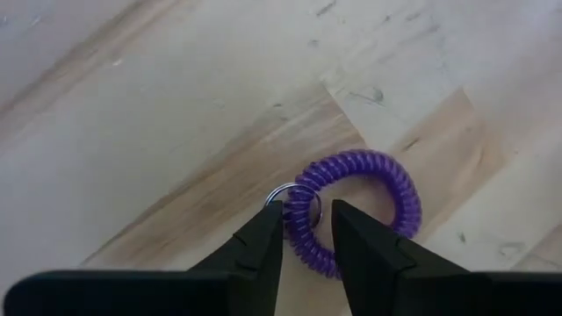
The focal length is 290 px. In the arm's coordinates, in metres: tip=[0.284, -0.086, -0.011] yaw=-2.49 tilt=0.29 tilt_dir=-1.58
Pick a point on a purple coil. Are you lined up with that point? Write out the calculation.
Purple coil: pixel (365, 162)
Where the gripper would land: (309, 210)
Offset right in the image ≈ 0.022 m
Offset up in the image ≈ 0.019 m
Image right, in the arm's axes = (cos(yaw), sin(yaw)) = (cos(-2.49), sin(-2.49)) = (-0.795, -0.606)
Image up, in the arm's axes = (-sin(yaw), cos(yaw)) = (0.606, -0.795)
Move = offset right * image right + offset up * image up = 0.022 * (-0.795, -0.606) + 0.019 * (0.606, -0.795) = (-0.006, -0.028) m
Target = tip + move = (0.284, -0.086) + (-0.006, -0.028) = (0.278, -0.114) m
Length of the move = sqrt((-0.006)^2 + (-0.028)^2) = 0.029 m
Lined up (within 0.02 m)? 0.029 >= 0.02, so no
